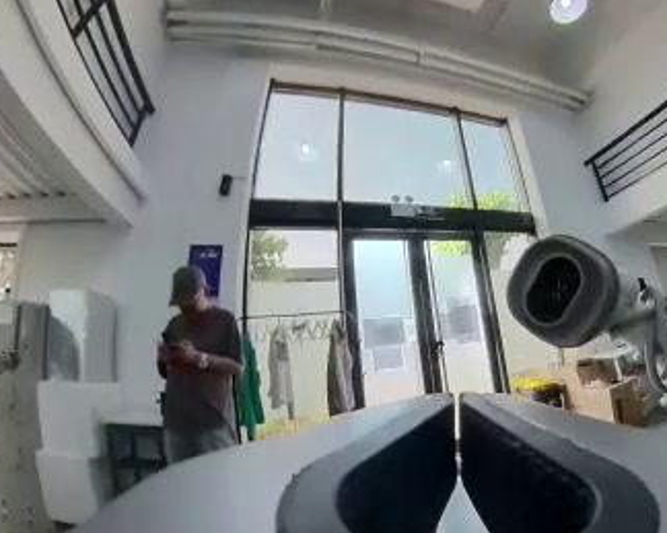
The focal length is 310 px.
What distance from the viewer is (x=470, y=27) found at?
3739mm

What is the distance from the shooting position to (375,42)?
3323 mm

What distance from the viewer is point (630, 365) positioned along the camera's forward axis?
2.135m

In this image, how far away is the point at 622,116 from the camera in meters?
2.791

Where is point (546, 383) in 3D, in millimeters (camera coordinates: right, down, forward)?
(2109, 1311, 2603)

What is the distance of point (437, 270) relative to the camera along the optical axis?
321.3 cm

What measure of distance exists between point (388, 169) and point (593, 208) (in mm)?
3037

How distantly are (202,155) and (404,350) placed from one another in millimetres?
2752

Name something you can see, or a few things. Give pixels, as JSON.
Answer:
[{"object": "hair dryer", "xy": [567, 291]}]

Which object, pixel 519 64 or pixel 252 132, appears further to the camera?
pixel 519 64

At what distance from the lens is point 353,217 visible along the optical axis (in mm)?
3309

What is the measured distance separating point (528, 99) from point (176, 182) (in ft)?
16.080

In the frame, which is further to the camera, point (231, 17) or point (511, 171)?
point (511, 171)

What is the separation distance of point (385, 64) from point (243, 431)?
4.281 metres

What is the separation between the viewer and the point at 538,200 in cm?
327.5

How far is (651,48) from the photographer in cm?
211.0

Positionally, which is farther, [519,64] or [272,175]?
[519,64]

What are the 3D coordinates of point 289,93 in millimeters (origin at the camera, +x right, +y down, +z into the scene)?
(-670, -2142, 3766)
